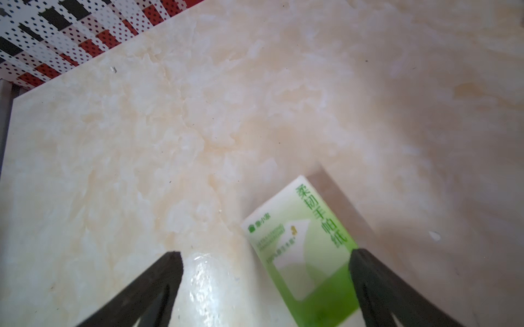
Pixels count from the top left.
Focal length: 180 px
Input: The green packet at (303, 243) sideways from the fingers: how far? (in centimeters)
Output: right 2.3
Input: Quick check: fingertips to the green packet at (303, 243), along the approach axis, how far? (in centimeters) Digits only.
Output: 1.5
